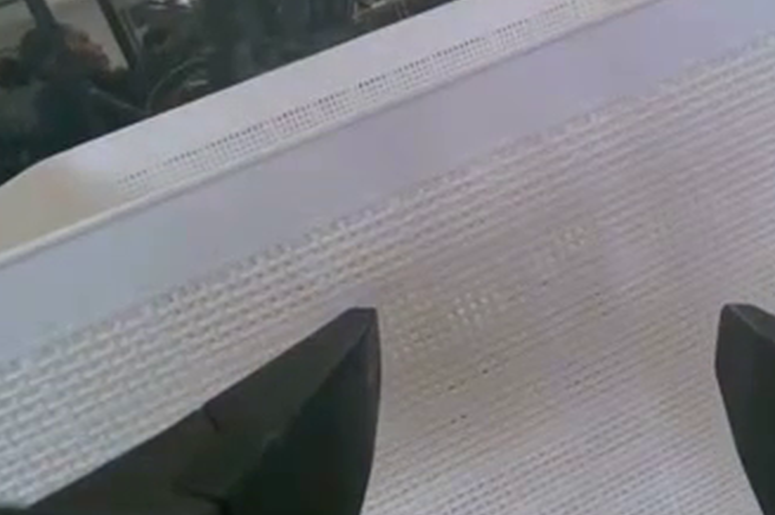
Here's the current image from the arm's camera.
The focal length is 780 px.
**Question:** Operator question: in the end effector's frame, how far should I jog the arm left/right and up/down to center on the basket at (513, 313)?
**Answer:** Left by 0.5 cm, down by 4.7 cm.

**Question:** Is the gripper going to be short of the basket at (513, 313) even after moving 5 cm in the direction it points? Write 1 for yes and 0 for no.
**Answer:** 1

